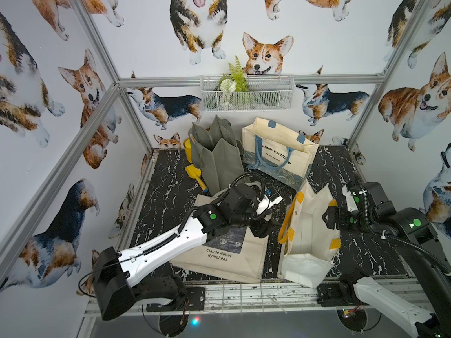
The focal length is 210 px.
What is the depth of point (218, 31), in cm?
81.0
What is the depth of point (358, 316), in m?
0.74
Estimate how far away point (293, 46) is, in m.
0.86
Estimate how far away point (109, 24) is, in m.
0.78
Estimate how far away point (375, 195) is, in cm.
48.9
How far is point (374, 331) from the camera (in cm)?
70.1
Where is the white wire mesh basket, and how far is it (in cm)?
(264, 92), 86.0 cm
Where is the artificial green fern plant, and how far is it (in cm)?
(236, 81), 83.4 cm
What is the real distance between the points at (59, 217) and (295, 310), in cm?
81.2
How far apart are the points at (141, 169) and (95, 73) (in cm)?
53.0
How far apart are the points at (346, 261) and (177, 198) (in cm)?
78.8
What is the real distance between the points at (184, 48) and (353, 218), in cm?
86.9
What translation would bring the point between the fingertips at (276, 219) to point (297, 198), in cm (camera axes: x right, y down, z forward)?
8.8, -6.0, 6.5
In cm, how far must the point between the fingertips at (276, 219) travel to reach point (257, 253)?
22.1
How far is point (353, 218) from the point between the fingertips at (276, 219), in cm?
23.3
